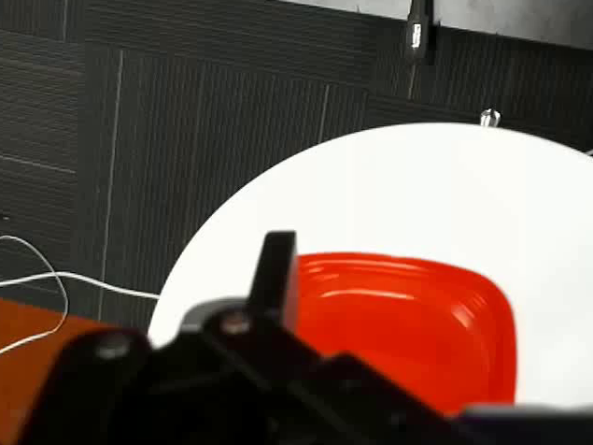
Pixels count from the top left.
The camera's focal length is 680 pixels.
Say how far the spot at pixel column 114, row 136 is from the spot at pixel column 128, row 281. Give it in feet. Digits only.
1.1
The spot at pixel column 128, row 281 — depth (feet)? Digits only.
5.2
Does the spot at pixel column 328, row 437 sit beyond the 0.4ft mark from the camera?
no
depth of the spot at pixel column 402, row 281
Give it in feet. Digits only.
2.0
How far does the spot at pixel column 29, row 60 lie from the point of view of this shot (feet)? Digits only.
5.0
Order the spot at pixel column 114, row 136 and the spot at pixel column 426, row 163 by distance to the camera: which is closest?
spot at pixel column 426, row 163
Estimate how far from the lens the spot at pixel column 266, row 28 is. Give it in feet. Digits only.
4.5
